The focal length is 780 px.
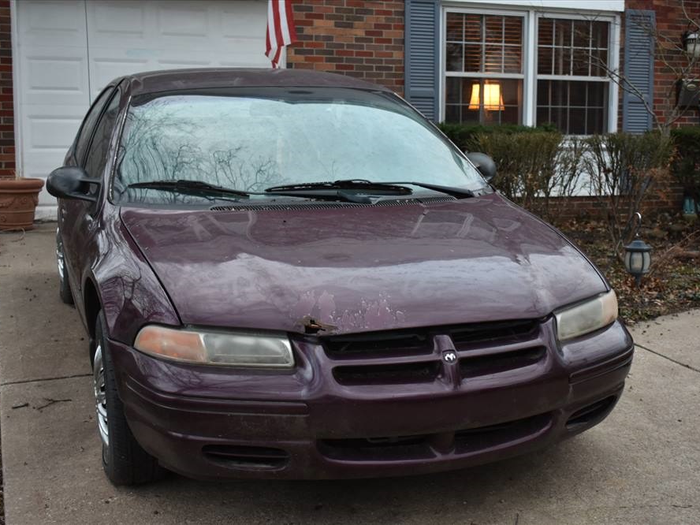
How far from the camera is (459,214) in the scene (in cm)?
322

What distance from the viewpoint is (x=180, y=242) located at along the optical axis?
279 cm

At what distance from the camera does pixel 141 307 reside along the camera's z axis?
255 cm

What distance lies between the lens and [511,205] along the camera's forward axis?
351 cm

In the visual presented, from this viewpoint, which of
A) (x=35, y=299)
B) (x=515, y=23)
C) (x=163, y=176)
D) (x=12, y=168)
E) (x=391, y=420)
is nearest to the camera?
(x=391, y=420)

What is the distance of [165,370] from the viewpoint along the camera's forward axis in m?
2.40

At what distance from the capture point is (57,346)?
4653 millimetres

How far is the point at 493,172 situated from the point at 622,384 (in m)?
1.58

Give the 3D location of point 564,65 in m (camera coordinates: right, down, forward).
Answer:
(2.91, -2.69, 10.62)

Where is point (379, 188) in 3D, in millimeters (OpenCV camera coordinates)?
(130, -327, 3436)

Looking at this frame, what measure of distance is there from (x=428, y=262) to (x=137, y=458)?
1.26m

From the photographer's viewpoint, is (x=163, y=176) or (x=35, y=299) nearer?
(x=163, y=176)

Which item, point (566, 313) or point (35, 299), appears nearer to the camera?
point (566, 313)

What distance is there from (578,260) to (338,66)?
699 cm

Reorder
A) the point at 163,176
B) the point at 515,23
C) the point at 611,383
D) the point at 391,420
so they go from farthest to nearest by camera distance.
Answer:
the point at 515,23, the point at 163,176, the point at 611,383, the point at 391,420

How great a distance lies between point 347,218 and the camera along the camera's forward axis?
3074 mm

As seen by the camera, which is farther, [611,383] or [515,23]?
[515,23]

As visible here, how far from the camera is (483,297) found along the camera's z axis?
101 inches

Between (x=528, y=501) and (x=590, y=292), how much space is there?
80 cm

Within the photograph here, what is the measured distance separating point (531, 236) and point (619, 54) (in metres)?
8.55

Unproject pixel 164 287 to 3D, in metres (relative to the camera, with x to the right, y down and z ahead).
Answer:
(-0.60, 0.08, 2.55)

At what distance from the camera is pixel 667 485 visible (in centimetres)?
302

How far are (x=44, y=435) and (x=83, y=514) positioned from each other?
842 millimetres
